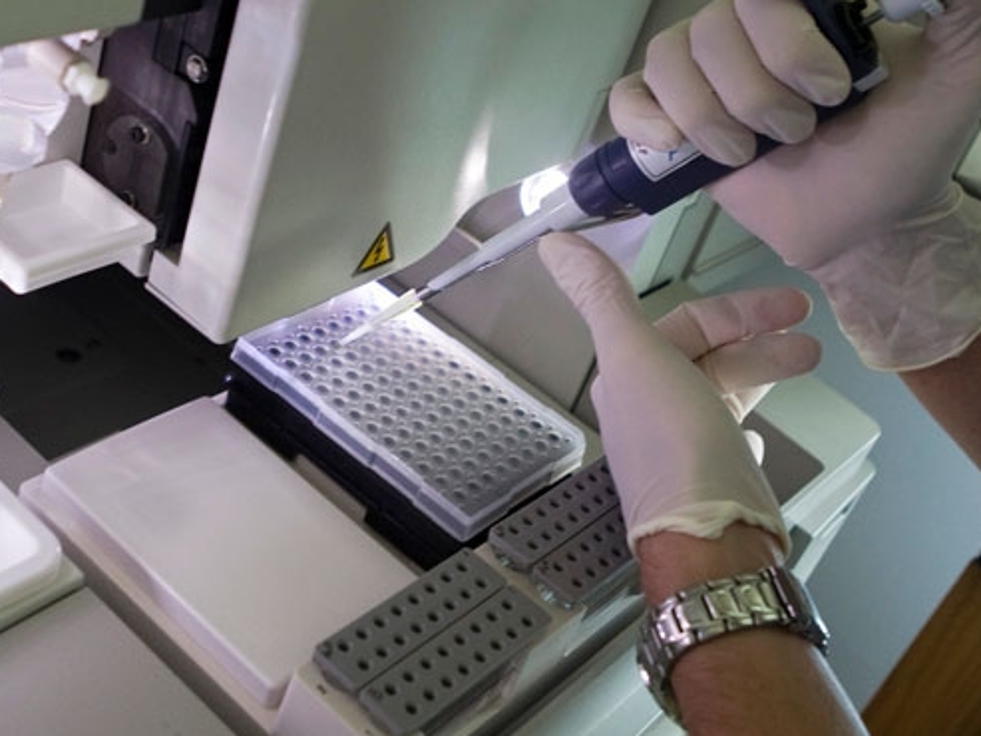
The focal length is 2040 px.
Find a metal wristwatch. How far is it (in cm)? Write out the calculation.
Position in the image: (721, 619)
Endpoints: (637, 653), (804, 591)
Size in pixels = sqrt((804 - 637)**2 + (653 - 591)**2) = 178 px
Real size ~ 6.7 cm
Distance from the camera = focal length * real size / size in pixels = 2040 * 6.7 / 178 = 76.8 cm
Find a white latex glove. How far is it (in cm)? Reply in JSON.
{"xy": [860, 154], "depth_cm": 81.6}
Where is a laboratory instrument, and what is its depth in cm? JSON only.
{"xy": [683, 164], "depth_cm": 80.4}
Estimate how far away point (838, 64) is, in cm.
75.7
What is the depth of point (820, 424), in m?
1.046
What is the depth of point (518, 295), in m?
0.998
